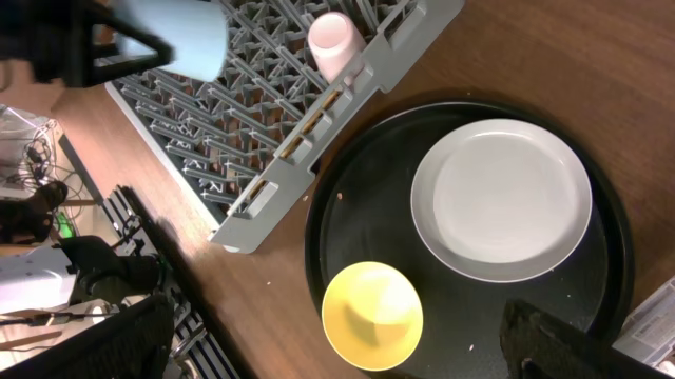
Estimate the distance between the fingertips and the yellow bowl seen at [371, 308]. Report lengths in centimetres.
~36.3 cm
